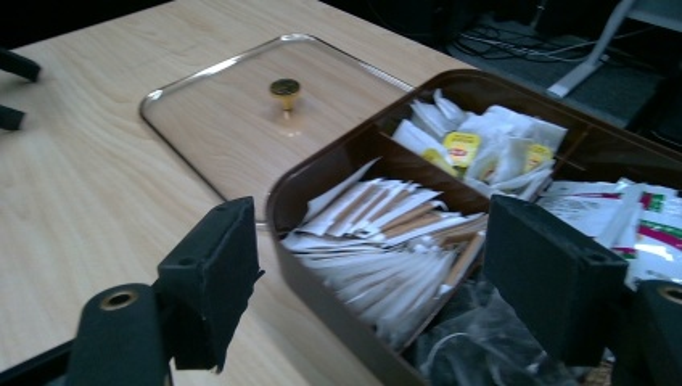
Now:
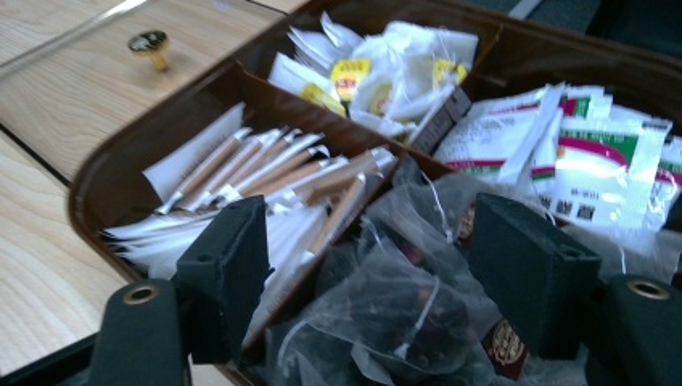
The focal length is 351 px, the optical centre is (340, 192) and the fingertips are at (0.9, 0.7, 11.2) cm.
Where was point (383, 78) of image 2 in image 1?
[493, 154]
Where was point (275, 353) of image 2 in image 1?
[426, 355]
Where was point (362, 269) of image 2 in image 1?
[491, 304]
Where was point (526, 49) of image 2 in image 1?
[603, 142]
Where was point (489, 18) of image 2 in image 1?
[579, 116]
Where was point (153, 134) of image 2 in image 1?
[313, 172]
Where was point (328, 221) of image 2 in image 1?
[456, 263]
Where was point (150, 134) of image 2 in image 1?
[311, 172]
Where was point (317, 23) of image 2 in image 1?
[431, 97]
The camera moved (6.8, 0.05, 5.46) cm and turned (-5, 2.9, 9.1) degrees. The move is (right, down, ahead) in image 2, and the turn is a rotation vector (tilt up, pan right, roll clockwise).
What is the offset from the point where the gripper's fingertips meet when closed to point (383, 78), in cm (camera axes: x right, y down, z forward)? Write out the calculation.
Same point in image 1: (493, 154)
Lens distortion: small
Corrected for the turn = (493, 154) rotated by (5, -2.9, -9.1) degrees = (464, 101)
Disparity in x = 464 - 383 = 81 px
Pixels from centre = 464 - 340 = 124 px
Depth = (focal length · move right - pixels from centre · move ahead) / disparity = (351 · 6.8 - 124 · 5.46) / 81 = (2386.8 - 677.04) / 81 = 1709.76 / 81 = 21.1 cm
Right of the camera = (x - centre x) · depth / focal length = (383 - 340) · 21.1 / 351 = 2.6 cm
Down from the camera = (y - centre y) · depth / focal length = (78 - 192) · 21.1 / 351 = -6.9 cm
Offset = (right, down, depth) - fingertips = (2.6, -6.9, 21.1) - (0.9, 0.7, 11.2) = (1.7, -7.6, 9.9) cm
Would closing now pinch that exact spot? no
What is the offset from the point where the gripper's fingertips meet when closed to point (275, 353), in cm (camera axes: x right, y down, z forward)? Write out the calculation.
Same point in image 1: (426, 355)
Lens distortion: small
Corrected for the turn = (426, 355) rotated by (5, -2.9, -9.1) degrees = (426, 304)
Disparity in x = 426 - 275 = 151 px
Pixels from centre = 426 - 340 = 86 px
Depth = (focal length · move right - pixels from centre · move ahead) / disparity = (351 · 6.8 - 86 · 5.46) / 151 = (2386.8 - 469.56) / 151 = 1917.24 / 151 = 12.7 cm
Right of the camera = (x - centre x) · depth / focal length = (275 - 340) · 12.7 / 351 = -2.4 cm
Down from the camera = (y - centre y) · depth / focal length = (353 - 192) · 12.7 / 351 = 5.8 cm
Offset = (right, down, depth) - fingertips = (-2.4, 5.8, 12.7) - (0.9, 0.7, 11.2) = (-3.3, 5.1, 1.5) cm
Would closing now pinch that exact spot? no
